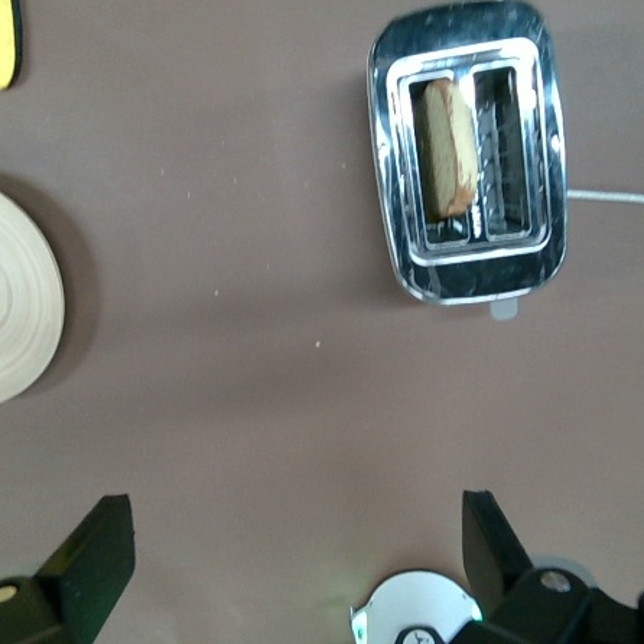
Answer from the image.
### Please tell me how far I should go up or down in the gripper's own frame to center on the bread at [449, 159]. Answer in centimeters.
Move 13.6 cm up.

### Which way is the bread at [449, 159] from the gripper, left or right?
Right, I think.

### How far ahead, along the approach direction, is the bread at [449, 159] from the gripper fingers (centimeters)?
About 28.8 cm along the axis.

